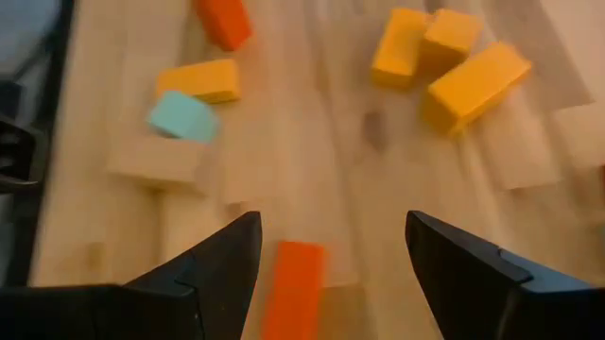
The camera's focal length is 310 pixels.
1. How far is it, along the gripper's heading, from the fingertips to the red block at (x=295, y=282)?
Roughly 47 mm.
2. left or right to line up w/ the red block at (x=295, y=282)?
Left.
